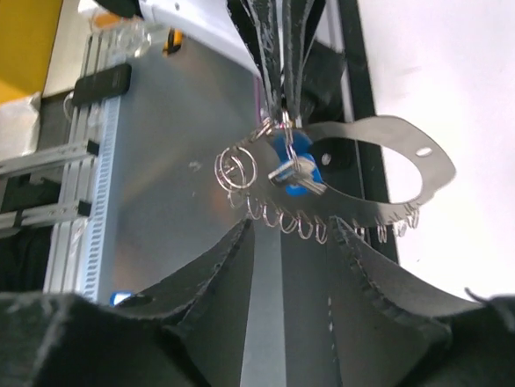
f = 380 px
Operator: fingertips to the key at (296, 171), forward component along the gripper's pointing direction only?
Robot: About 1.6 inches
